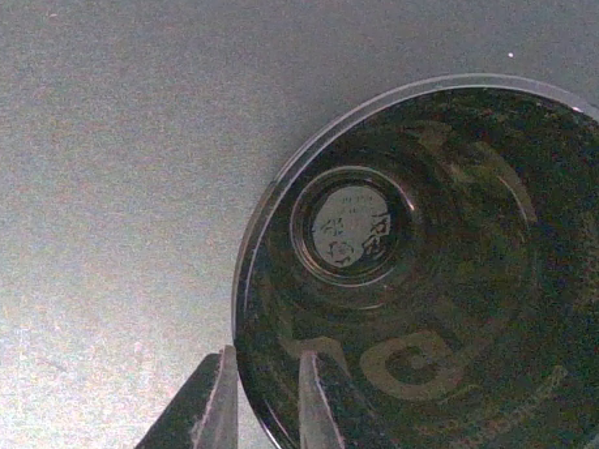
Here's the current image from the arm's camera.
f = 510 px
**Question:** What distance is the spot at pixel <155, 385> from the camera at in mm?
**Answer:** 196 mm

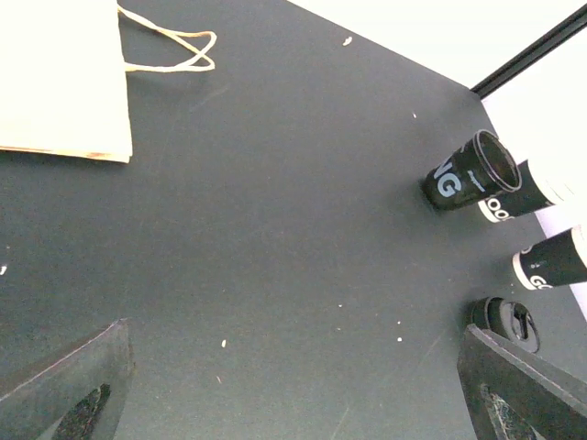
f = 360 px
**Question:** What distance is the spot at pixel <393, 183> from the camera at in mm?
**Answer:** 475 mm

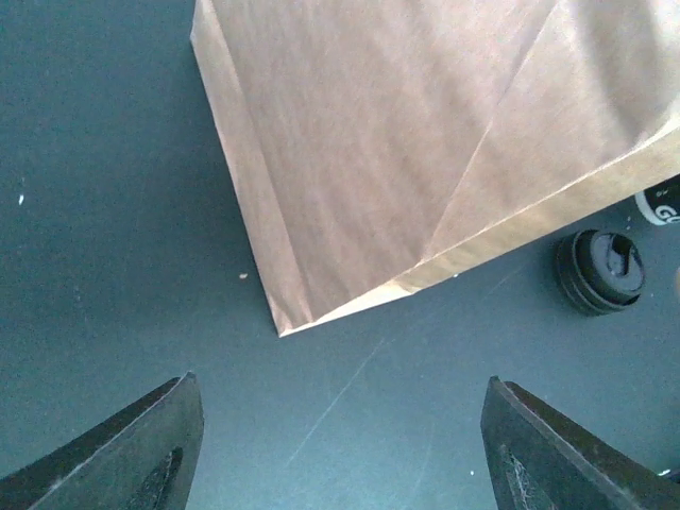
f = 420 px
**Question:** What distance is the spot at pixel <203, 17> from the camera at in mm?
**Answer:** 300 mm

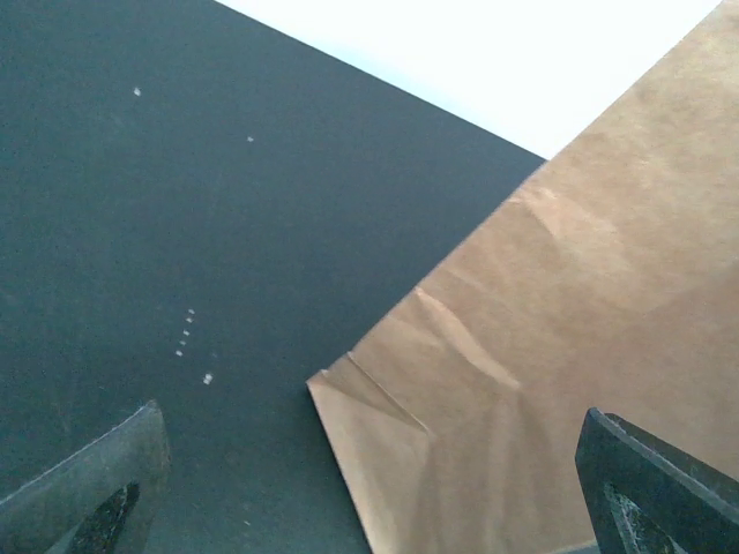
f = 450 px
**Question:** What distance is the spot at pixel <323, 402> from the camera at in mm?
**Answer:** 256 mm

